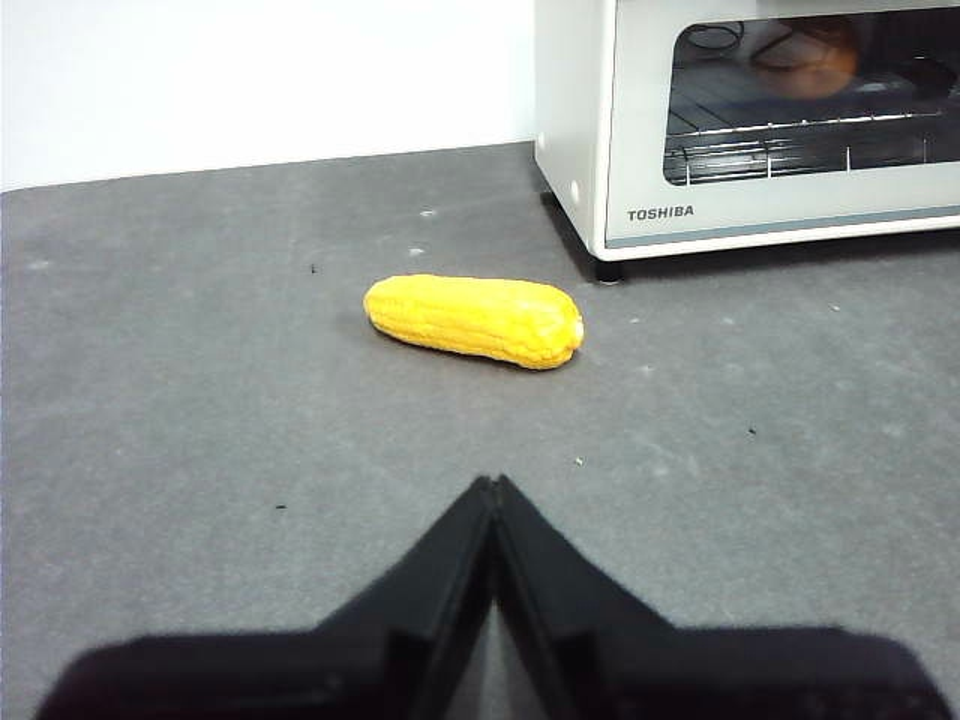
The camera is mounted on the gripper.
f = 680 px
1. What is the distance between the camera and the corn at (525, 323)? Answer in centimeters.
35.1
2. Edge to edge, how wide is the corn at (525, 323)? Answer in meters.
0.041
